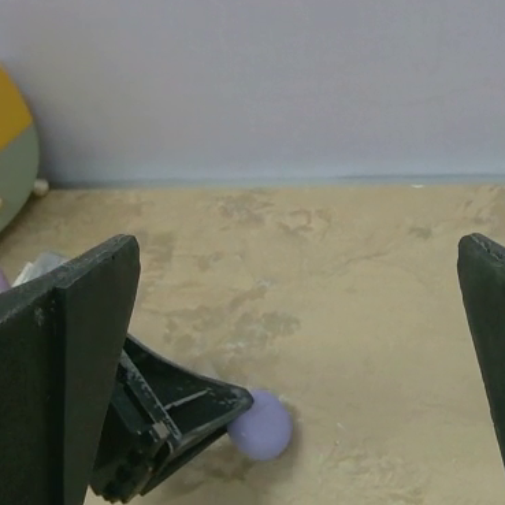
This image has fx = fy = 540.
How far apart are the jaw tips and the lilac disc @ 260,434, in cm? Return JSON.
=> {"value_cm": 27.5}
